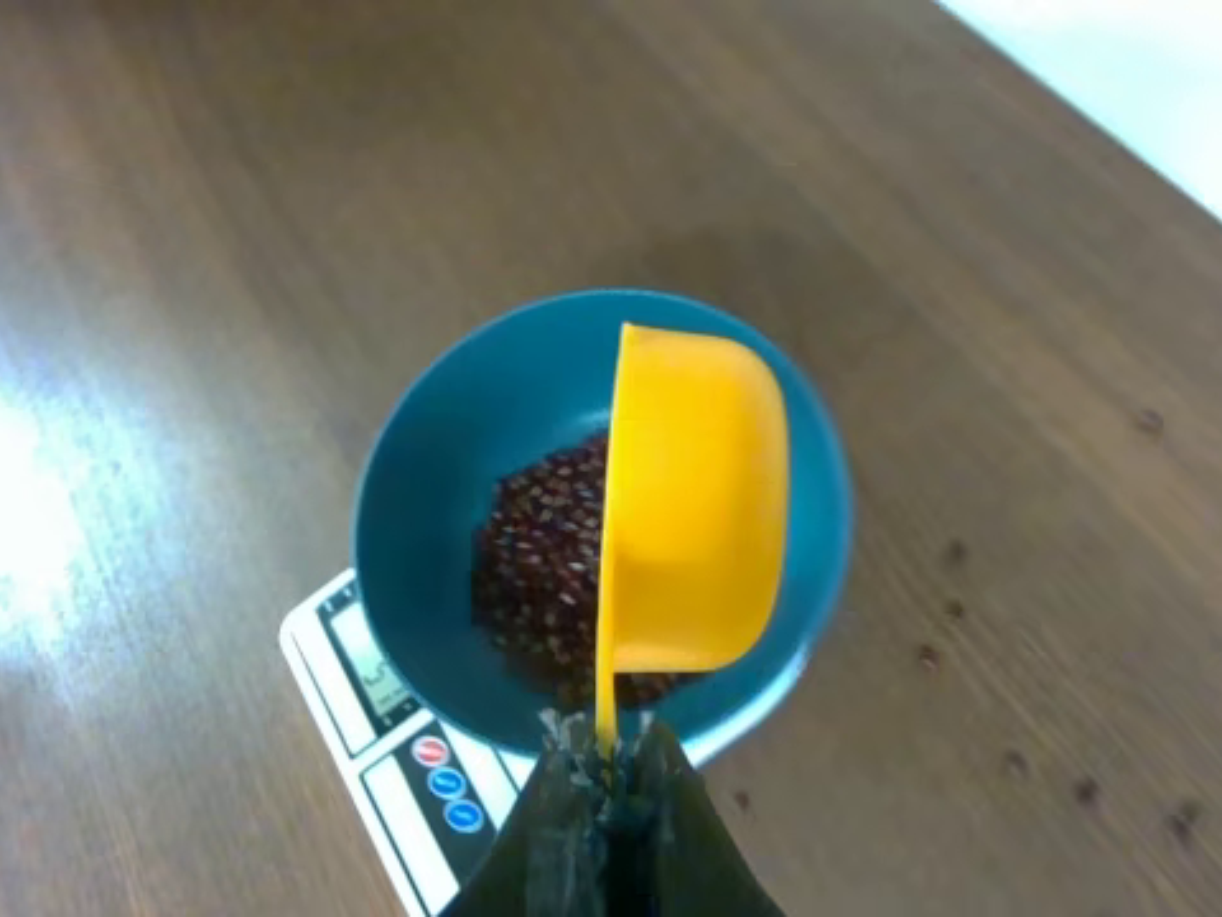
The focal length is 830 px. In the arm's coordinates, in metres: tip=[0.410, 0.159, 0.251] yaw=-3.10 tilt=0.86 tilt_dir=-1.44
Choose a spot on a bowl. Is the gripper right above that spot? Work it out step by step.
Bowl: at (431, 485)
Going straight down, the gripper lands at: (695, 811)
Error right in the image ≈ -0.097 m
Error up in the image ≈ 0.116 m
Image right, in the arm's axes = (cos(yaw), sin(yaw)) = (cos(-3.10), sin(-3.10)) = (-0.999, -0.042)
Image up, in the arm's axes = (-sin(yaw), cos(yaw)) = (0.042, -0.999)
Move = error right × image right + error up × image up = -0.097 × (-0.999, -0.042) + 0.116 × (0.042, -0.999) = (0.102, -0.112) m
Goal = tip + move = (0.410, 0.159) + (0.102, -0.112) = (0.512, 0.047) m
Distance to move = √(0.102² + (-0.112)²) = 0.151 m
Lined up (within 0.02 m)? 0.151 ≥ 0.02, so no
